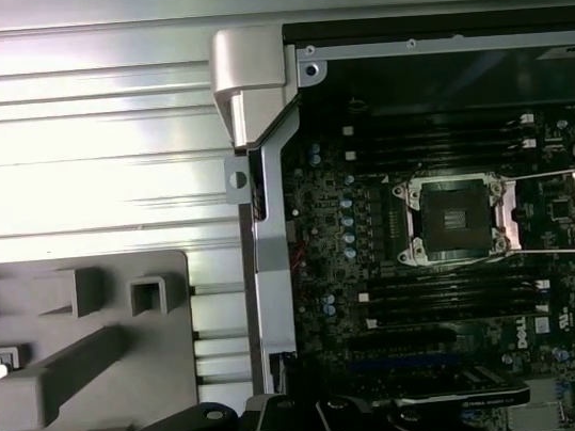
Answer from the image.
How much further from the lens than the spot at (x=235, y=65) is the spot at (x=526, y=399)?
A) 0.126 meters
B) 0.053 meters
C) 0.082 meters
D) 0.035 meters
C) 0.082 meters
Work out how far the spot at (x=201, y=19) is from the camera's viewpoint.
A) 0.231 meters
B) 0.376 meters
B) 0.376 meters
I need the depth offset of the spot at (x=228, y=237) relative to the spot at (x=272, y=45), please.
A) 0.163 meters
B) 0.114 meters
A) 0.163 meters
